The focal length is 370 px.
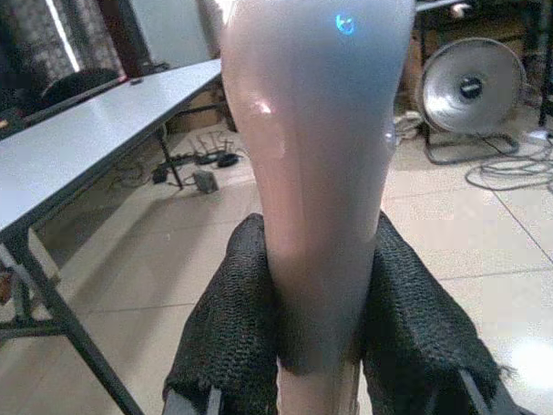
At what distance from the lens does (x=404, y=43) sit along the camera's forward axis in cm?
6.4

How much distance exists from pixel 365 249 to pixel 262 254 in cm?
2.0

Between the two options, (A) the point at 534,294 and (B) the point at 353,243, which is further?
(A) the point at 534,294

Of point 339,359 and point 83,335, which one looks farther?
point 83,335

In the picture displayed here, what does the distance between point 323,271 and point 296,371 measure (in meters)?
0.029

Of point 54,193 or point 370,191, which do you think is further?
point 54,193

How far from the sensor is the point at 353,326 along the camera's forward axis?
2.75 inches

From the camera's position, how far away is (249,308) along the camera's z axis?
6.4 cm

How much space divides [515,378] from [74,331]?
0.904 m

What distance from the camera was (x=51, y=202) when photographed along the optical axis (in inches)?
23.81

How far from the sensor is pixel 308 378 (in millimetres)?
77

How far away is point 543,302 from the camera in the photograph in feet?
2.962

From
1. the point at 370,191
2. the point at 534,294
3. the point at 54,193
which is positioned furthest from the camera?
the point at 534,294

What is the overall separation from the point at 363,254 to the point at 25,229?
661mm

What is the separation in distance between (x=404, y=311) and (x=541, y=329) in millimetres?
1027

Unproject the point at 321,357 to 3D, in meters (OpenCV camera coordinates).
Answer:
(0.009, 0.029, 0.072)

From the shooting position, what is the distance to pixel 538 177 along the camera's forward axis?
4.276ft

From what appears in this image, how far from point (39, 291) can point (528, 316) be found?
3.449 feet

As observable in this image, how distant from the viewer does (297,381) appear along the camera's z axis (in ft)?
0.258

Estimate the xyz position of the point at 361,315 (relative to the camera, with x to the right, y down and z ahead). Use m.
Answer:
(0.016, 0.021, 0.070)

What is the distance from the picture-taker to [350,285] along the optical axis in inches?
2.53

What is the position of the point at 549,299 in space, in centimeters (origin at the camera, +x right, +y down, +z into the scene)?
(68.4, 23.1, 90.6)

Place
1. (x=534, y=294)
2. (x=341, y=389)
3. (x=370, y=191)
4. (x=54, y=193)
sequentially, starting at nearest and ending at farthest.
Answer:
(x=370, y=191) < (x=341, y=389) < (x=54, y=193) < (x=534, y=294)
